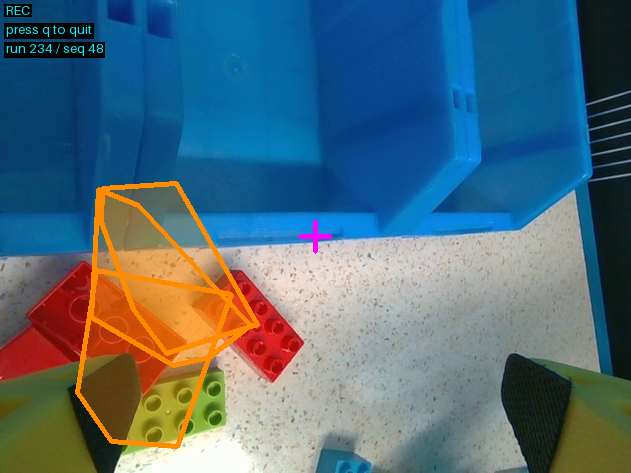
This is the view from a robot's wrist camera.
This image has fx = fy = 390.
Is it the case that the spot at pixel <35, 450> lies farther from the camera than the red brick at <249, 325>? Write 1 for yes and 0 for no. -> 0
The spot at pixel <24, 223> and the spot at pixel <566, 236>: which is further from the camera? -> the spot at pixel <566, 236>
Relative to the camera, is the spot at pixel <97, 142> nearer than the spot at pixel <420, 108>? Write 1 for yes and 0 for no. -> 1
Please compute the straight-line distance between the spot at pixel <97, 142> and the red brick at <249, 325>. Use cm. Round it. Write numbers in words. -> fourteen centimetres
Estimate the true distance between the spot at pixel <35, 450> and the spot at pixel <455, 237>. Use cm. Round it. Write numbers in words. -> thirty-five centimetres
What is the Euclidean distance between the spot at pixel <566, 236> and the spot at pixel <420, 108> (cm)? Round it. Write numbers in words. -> forty-one centimetres
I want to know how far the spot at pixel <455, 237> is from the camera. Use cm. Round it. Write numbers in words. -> thirty-six centimetres
